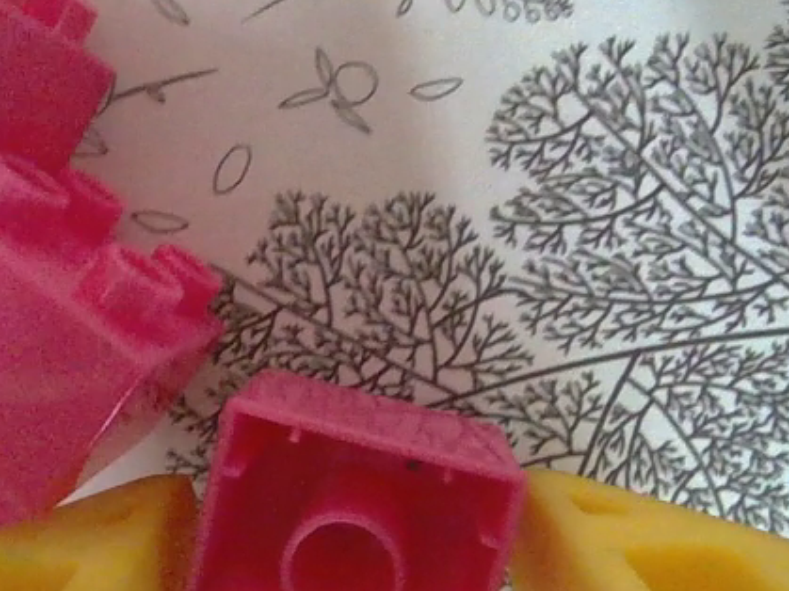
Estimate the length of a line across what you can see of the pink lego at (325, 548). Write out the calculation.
True span ≈ 3.2 cm
Edge pixels: (203, 521), (497, 586)
Span in the image = √((497 - 203)² + (586 - 521)²) = 301 px
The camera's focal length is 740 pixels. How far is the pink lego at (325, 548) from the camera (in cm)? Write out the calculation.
Depth = focal length · true span / span in the image = 740 · 3.2 / 301 = 7.9 cm
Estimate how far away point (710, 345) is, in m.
0.094
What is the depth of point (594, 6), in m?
0.096
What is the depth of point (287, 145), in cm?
9.9
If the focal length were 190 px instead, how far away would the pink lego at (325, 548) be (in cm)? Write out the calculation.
Depth = focal length · true span / span in the image = 190 · 3.2 / 301 = 2.0 cm
